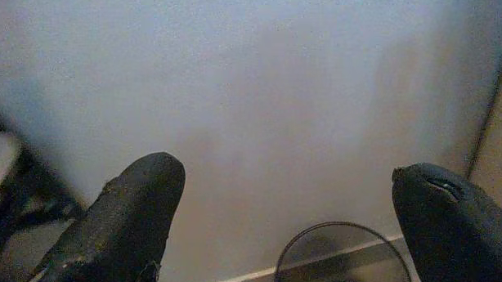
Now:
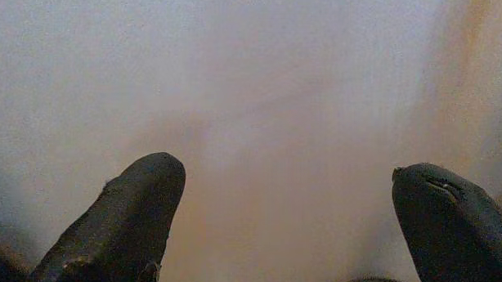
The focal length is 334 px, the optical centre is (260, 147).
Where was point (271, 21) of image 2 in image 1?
[216, 5]
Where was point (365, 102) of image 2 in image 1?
[299, 69]
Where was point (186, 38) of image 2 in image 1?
[156, 17]
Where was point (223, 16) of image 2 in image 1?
[181, 2]
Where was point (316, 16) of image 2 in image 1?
[249, 2]
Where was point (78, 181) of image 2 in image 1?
[84, 123]
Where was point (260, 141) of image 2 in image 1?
[218, 97]
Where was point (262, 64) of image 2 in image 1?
[212, 37]
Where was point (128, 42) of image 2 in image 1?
[117, 20]
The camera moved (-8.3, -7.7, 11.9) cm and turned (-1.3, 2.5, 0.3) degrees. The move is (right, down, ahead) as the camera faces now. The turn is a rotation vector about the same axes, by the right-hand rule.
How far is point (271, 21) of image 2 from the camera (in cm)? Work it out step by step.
In image 1: (216, 5)
Lens distortion: small
With the camera's turn undone = (216, 5) rotated by (1.3, -2.5, -0.3) degrees = (200, -5)
Disparity in x = 200 - 271 = -71 px
Pixels from centre = 200 - 260 = -60 px
Depth = (focal length * move right - pixels from centre * move ahead) / disparity = (334 * (-8.3) - (-60) * 11.9) / (-71) = (-2772.2 - (-714)) / (-71) = -2058.2 / (-71) = 29.0 cm
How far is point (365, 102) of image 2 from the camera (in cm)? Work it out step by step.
In image 1: (299, 69)
Lens distortion: small
With the camera's turn undone = (299, 69) rotated by (1.3, -2.5, -0.3) degrees = (284, 61)
Disparity in x = 284 - 365 = -81 px
Pixels from centre = 284 - 260 = 24 px
Depth = (focal length * move right - pixels from centre * move ahead) / disparity = (334 * (-8.3) - 24 * 11.9) / (-81) = (-2772.2 - 285.6) / (-81) = -3057.8 / (-81) = 37.8 cm
